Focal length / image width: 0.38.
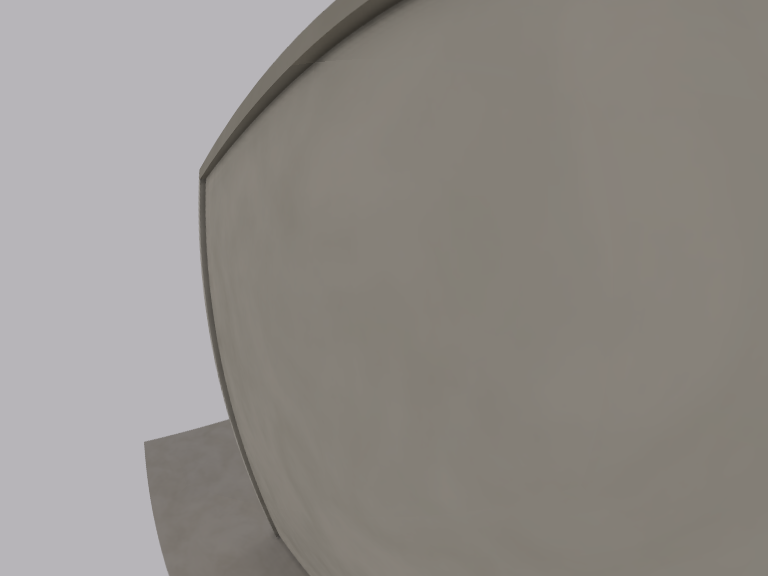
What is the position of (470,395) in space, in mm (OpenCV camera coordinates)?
(81, 101, 253)

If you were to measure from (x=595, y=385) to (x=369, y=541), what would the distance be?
60.2cm

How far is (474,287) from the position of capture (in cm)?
23.8

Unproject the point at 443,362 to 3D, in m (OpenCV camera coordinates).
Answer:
(0.058, 0.072, 0.273)

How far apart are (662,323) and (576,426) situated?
0.104m

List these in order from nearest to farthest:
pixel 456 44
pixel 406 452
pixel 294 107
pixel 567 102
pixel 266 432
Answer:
pixel 567 102
pixel 456 44
pixel 406 452
pixel 294 107
pixel 266 432

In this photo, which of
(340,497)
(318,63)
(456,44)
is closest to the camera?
(456,44)

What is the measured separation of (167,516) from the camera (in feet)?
5.099

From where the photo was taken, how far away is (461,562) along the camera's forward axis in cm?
27.9

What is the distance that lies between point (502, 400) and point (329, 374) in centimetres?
29.3

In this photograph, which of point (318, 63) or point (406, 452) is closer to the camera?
point (406, 452)

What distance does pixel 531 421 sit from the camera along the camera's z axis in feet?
0.680

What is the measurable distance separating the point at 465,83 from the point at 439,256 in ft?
0.533

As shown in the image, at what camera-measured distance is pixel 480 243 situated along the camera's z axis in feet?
0.748

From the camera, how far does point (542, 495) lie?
0.647 ft

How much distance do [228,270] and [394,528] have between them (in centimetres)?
88.5

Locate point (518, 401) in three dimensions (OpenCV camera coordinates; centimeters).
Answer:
(11.4, 9.6, 21.6)

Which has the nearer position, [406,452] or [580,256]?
[580,256]

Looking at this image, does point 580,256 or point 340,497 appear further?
point 340,497

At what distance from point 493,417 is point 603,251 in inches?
6.70

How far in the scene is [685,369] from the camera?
11.3cm

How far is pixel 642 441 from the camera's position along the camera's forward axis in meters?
0.134

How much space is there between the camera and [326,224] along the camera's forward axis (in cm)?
39.3
